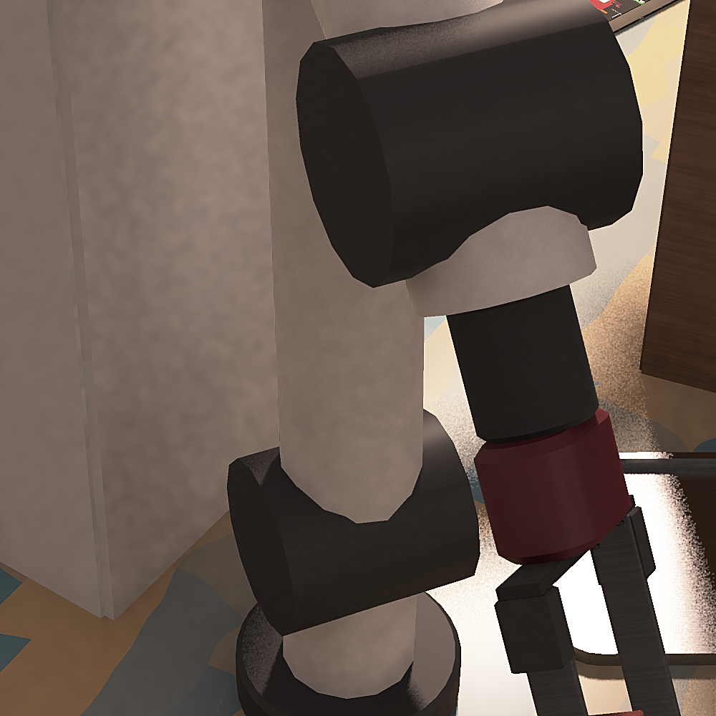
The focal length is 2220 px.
**how far between pixel (470, 518) and pixel (444, 689)
[meters] Tell me briefly.**
I'd say 0.14 m.

**Can you tell how far pixel (651, 581) is from the camera (meters)? Tell me briefly.**
Estimated at 1.46 m.

**What distance separates pixel (183, 437) from the camera (meters)? Tell me briefly.**
It's roughly 1.42 m from the lens.

